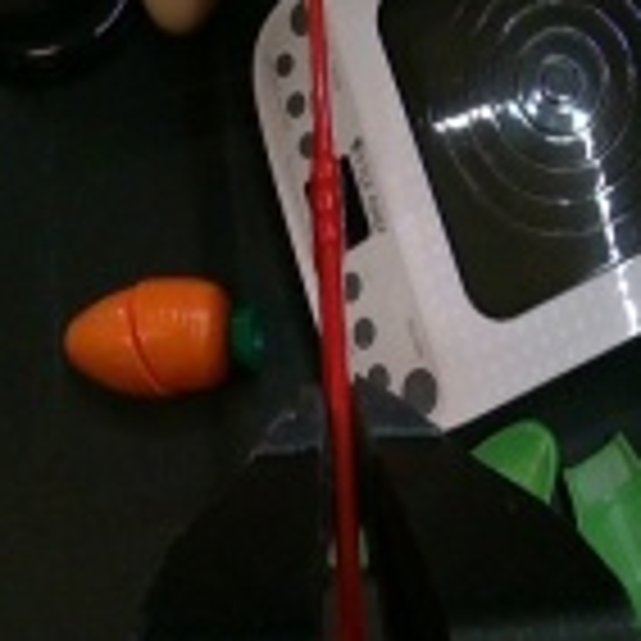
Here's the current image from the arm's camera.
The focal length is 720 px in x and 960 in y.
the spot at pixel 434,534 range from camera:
9cm.
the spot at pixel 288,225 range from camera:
30cm.
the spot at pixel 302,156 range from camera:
28cm.
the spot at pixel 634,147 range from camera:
26cm.
